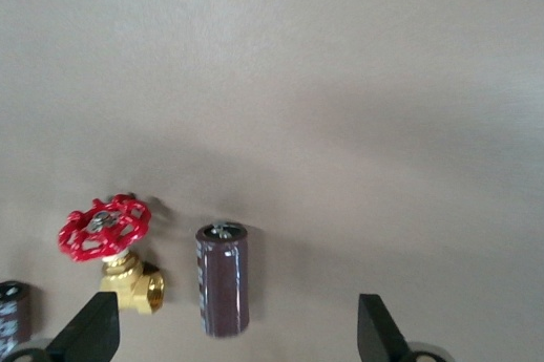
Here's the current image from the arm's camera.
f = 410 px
Seen from the wrist camera, is moving the red-handled brass valve at (114,253) toward the smaller capacitor at (3,320) a move to the right or to the left?
left
The dark brown capacitor at (223,278) stays where it is. Does the red-handled brass valve at (114,253) need to be moved left or right to reach it?
right
Is the dark brown capacitor at (223,278) too broad to fit between fingers with a 6 centimeters opening?
no
